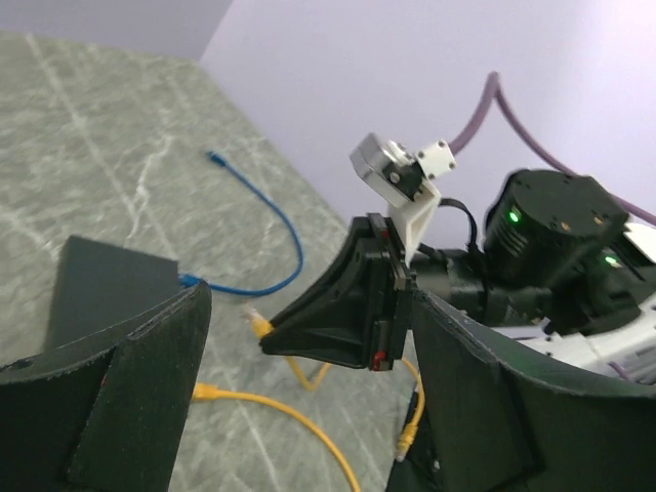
[request] Which is nearest the camera out of the surface at <453, 223> and the surface at <31, 443>?
[reply] The surface at <31, 443>
[request] whether the surface at <544, 467> is farther from the viewer than the surface at <357, 95>
Return a boolean.
[reply] False
[request] what depth is the surface at <66, 407> at
Report lengths in inches.
[reply] Roughly 2.7 inches
[request] From where this photo was taken, how far away is the surface at <334, 223>, in inches?
[reply] Roughly 29.7 inches
[request] For this image, determine the depth of the surface at <34, 270>. Report lengths in inches.
[reply] Roughly 13.0 inches
